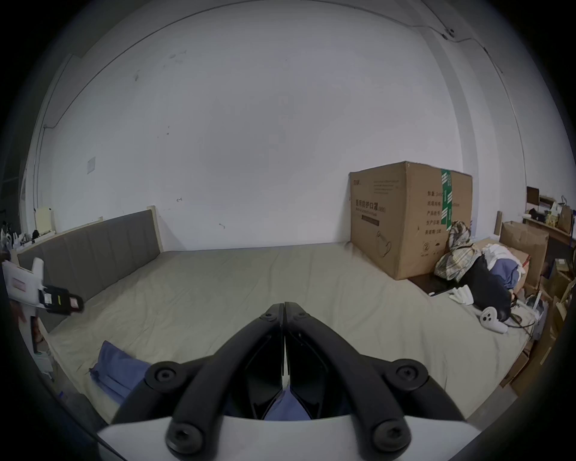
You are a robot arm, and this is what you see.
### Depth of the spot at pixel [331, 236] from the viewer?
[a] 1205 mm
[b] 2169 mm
[a]

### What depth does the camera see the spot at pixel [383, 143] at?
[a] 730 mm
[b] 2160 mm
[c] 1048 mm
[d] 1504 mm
[c]

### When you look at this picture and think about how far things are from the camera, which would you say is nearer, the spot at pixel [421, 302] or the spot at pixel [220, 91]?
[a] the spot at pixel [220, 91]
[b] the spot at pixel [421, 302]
[b]

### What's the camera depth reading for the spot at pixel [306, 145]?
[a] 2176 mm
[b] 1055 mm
[b]

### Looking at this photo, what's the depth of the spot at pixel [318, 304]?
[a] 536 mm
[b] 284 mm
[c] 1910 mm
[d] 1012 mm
[a]

